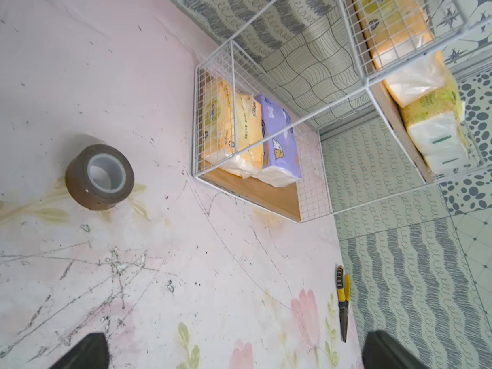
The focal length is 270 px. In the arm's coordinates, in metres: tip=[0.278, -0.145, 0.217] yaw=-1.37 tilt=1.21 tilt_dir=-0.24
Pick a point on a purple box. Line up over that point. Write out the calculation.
Purple box: pixel (280, 173)
Spot straight below the gripper: (43, 358)
Error right in the image ≈ 0.256 m
Error up in the image ≈ 0.261 m
Image right, in the arm's axes = (cos(yaw), sin(yaw)) = (cos(-1.37), sin(-1.37)) = (0.199, -0.980)
Image up, in the arm's axes = (-sin(yaw), cos(yaw)) = (0.980, 0.199)
Move = error right × image right + error up × image up = 0.256 × (0.199, -0.980) + 0.261 × (0.980, 0.199) = (0.307, -0.199) m
New position = tip + move = (0.278, -0.145) + (0.307, -0.199) = (0.585, -0.344) m
Length of the move = √(0.307² + (-0.199)²) = 0.366 m
Already lined up (within 0.02 m)? 0.366 ≥ 0.02, so no
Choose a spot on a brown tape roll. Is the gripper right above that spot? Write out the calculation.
Brown tape roll: pixel (99, 173)
Spot straight below the gripper: (43, 358)
Error right in the image ≈ -0.007 m (as if seen from straight overhead; perspective puts the point's pixel right of the landing spot)
Error up in the image ≈ 0.147 m
Image right, in the arm's axes = (cos(yaw), sin(yaw)) = (cos(-1.37), sin(-1.37)) = (0.199, -0.980)
Image up, in the arm's axes = (-sin(yaw), cos(yaw)) = (0.980, 0.199)
Move = error right × image right + error up × image up = -0.007 × (0.199, -0.980) + 0.147 × (0.980, 0.199) = (0.143, 0.036) m
New position = tip + move = (0.278, -0.145) + (0.143, 0.036) = (0.421, -0.109) m
Length of the move = √(0.143² + 0.036²) = 0.147 m
Lined up (within 0.02 m)? 0.147 ≥ 0.02, so no
